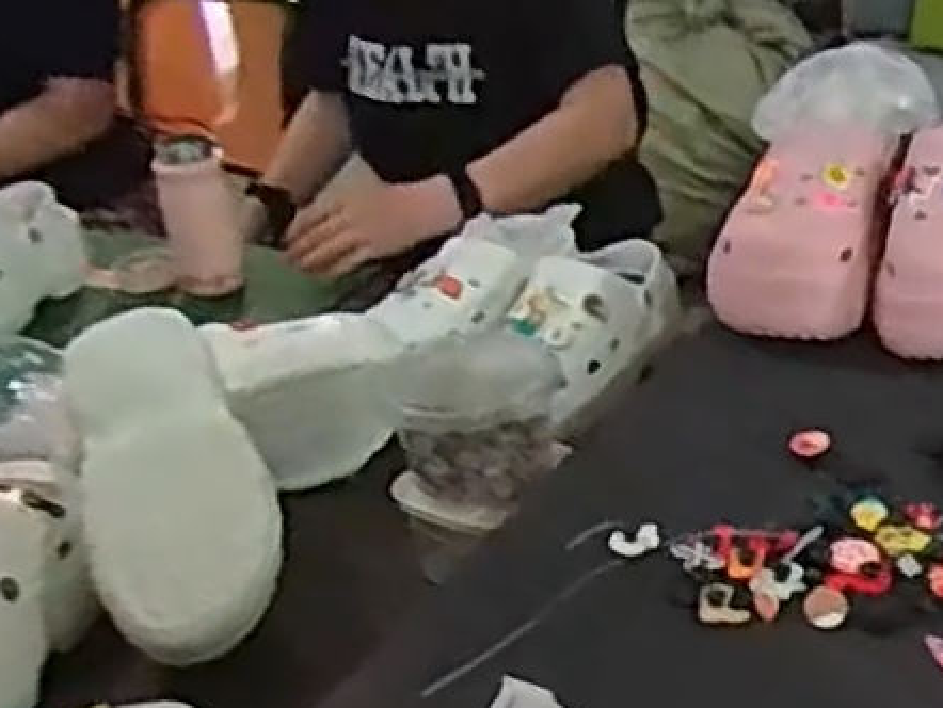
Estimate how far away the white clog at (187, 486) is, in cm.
88.7
